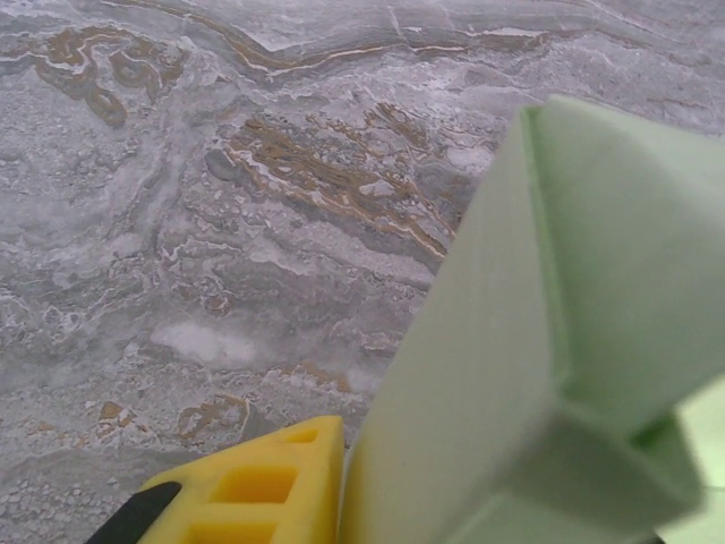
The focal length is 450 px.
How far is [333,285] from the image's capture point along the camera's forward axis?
174 millimetres

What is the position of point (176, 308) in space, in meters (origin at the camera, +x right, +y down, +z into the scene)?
(-0.065, 0.012, 0.150)

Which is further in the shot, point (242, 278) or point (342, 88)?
point (342, 88)

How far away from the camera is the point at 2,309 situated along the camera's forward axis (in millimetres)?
133

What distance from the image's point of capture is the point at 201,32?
198 mm

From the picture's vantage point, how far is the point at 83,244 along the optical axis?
14.8 cm

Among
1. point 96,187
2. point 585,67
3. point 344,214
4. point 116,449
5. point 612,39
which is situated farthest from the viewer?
point 612,39

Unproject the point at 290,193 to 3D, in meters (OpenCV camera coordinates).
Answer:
(-0.032, -0.033, 0.182)

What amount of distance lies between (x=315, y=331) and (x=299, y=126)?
93 millimetres

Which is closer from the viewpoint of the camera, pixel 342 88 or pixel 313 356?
pixel 313 356

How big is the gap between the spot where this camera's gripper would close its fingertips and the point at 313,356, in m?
0.071

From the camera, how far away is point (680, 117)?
313mm

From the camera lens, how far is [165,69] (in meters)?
0.184

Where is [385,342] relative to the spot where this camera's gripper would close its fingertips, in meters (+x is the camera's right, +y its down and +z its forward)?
(0.005, -0.008, 0.079)

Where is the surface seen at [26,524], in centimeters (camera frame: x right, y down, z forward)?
(-9.1, 6.7, 11.7)

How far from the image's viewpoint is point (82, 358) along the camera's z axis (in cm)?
13.5

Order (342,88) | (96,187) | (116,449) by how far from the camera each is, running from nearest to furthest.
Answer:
(116,449) < (96,187) < (342,88)

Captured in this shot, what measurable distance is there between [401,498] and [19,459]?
116 millimetres

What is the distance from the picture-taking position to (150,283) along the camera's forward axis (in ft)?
0.494

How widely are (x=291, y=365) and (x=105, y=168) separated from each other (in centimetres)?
9.8

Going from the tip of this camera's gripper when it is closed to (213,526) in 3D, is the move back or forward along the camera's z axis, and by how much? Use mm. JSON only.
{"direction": "back", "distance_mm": 35}

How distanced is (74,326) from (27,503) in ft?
0.161

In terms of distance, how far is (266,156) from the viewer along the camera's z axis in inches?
7.29

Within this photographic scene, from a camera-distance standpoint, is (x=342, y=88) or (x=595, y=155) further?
(x=342, y=88)

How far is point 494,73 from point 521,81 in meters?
0.019

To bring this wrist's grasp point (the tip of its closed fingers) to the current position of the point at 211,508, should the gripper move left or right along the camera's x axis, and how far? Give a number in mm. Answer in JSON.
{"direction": "left", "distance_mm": 22}

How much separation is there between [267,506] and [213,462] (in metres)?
0.015
